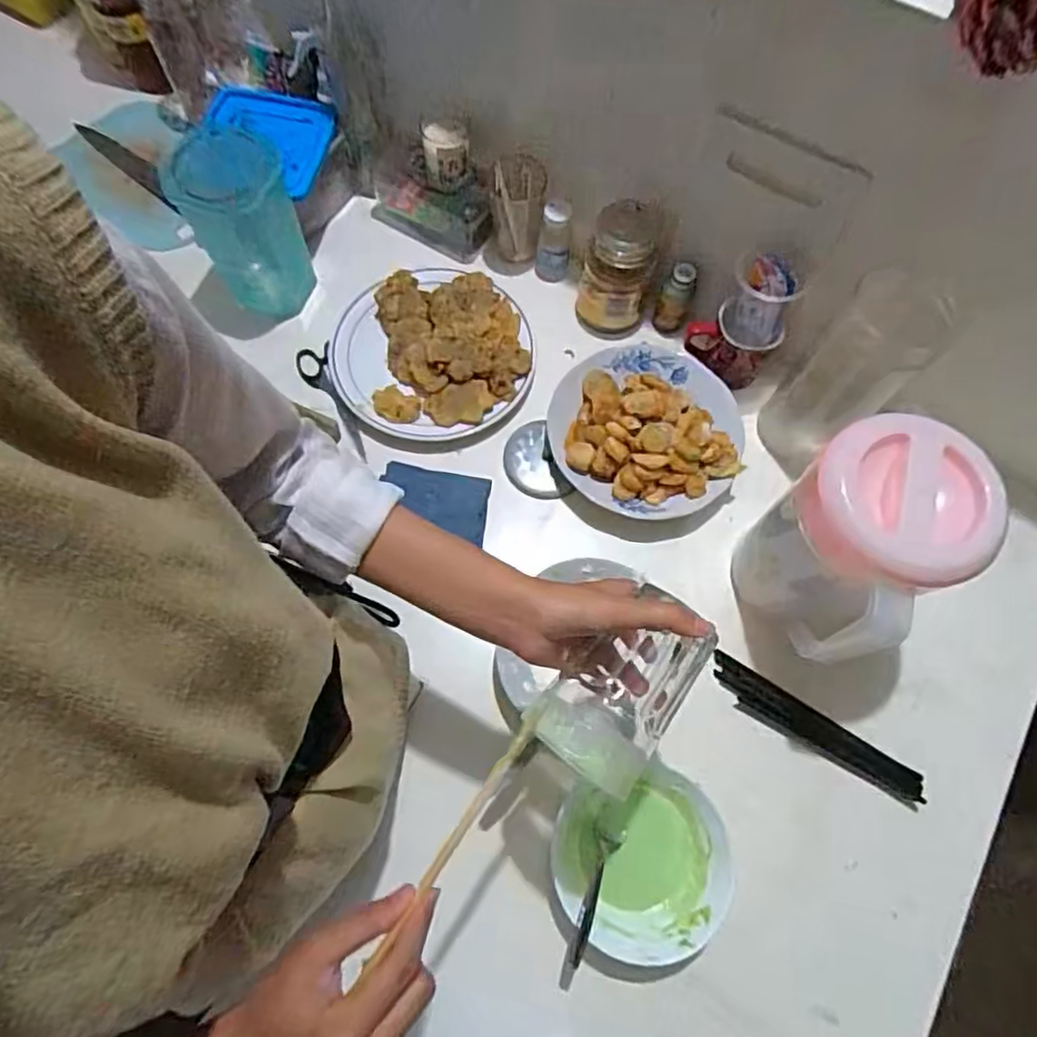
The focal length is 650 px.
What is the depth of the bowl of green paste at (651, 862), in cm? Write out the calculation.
Endpoints: (658, 758), (658, 968)
Physical span: about 17.9 cm
Apparent span = 968 - 758 = 210 px
Depth = focal length * physical span / apparent span = 650 * 17.9 / 210 = 55.4 cm
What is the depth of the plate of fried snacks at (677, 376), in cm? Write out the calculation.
Endpoints: (547, 432), (745, 433)
Physical span: about 20.4 cm
Apparent span = sqrt((745 - 547)^2 + (433 - 432)^2) = 198 px
Depth = focal length * physical span / apparent span = 650 * 20.4 / 198 = 67.0 cm
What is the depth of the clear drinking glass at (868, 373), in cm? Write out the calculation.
Endpoints: (934, 280), (779, 466)
Physical span: about 22.6 cm
Apparent span = sqrt((934 - 779)^2 + (466 - 280)^2) = 242 px
Depth = focal length * physical span / apparent span = 650 * 22.6 / 242 = 60.7 cm
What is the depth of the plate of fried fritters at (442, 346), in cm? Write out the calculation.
Endpoints: (327, 357), (533, 357)
Physical span: about 22.3 cm
Apparent span = 533 - 327 = 206 px
Depth = focal length * physical span / apparent span = 650 * 22.3 / 206 = 70.4 cm
